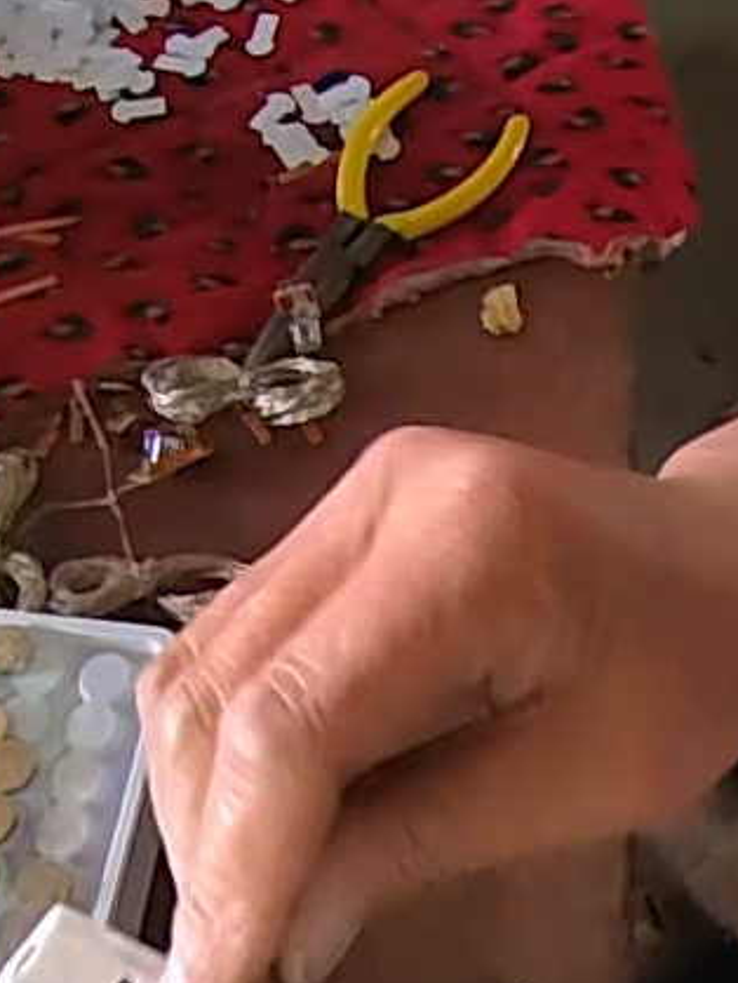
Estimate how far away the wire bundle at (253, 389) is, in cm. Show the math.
Edges: (144, 391), (343, 391)
True span ≈ 5.5 cm
Span in the image = 343 - 144 = 199 px
Focal length ≈ 1300 px
Depth = focal length · true span / span in the image = 1300 · 5.5 / 199 = 35.9 cm
